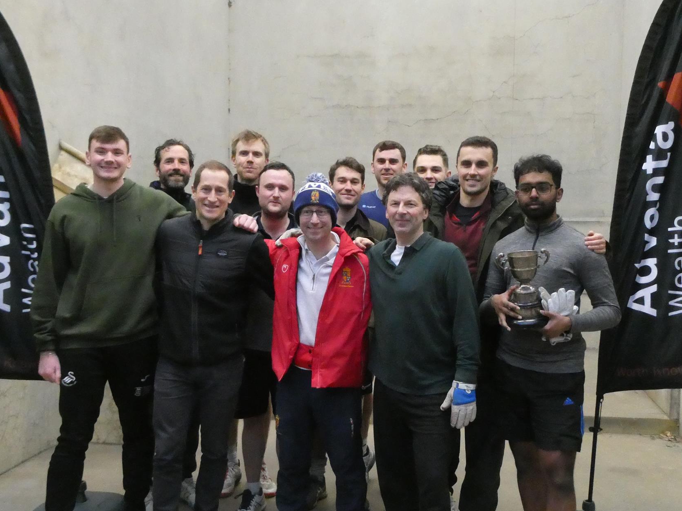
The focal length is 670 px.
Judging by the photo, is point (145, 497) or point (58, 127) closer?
point (145, 497)

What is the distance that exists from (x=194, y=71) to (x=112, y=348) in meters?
5.22

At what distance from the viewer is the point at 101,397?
10.2 ft

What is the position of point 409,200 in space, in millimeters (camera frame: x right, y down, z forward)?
(285, -226, 2773)

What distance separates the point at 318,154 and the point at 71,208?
556 cm

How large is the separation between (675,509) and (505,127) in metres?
5.33

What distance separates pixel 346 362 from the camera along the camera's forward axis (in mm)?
2973

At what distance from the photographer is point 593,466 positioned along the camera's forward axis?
3209mm

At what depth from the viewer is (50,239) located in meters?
3.04

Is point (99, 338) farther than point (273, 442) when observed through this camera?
No

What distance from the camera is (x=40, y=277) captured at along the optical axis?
303cm

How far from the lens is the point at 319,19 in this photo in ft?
27.7

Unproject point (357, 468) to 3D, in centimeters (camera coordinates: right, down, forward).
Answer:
(8, 101, 309)

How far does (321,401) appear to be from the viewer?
10.0 ft

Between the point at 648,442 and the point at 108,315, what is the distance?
4.03 meters

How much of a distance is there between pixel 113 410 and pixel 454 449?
2969mm

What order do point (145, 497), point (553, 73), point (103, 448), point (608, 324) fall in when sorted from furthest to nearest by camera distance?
point (553, 73), point (103, 448), point (145, 497), point (608, 324)

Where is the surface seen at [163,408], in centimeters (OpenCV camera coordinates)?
(-83, 72, 309)

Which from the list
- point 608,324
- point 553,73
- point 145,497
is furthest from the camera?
point 553,73

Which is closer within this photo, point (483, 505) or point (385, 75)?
point (483, 505)

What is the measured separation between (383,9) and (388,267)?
20.5 feet

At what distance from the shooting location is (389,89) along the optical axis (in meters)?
8.32

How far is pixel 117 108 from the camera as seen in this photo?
586 centimetres
